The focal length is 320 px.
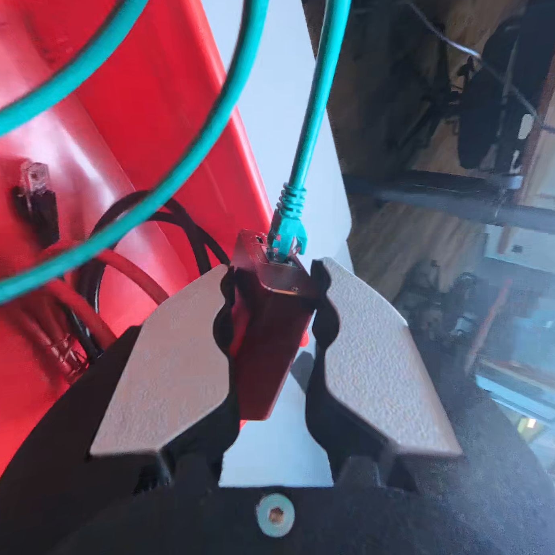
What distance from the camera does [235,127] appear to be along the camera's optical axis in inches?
5.33

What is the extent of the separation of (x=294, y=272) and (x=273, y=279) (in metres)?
0.012

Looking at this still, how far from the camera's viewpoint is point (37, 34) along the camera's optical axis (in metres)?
0.147

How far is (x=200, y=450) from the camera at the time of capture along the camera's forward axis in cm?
6.7

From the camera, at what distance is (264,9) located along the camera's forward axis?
8.2 centimetres

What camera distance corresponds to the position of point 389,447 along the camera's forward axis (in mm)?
62

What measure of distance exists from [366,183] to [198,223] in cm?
30.1

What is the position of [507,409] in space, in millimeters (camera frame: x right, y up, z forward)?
(3160, -1820, 4402)

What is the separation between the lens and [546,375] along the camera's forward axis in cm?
414.7

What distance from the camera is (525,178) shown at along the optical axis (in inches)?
51.72

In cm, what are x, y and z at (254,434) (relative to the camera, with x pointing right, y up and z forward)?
(-3.4, -22.4, 45.1)

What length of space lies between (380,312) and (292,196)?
52mm

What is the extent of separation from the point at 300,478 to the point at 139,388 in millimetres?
726

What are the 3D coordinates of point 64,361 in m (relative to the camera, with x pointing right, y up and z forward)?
(-0.132, -0.052, 0.197)

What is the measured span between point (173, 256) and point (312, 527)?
0.710 ft

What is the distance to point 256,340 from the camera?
0.383 feet

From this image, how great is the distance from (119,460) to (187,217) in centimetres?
14.3

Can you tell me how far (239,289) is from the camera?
0.407 ft
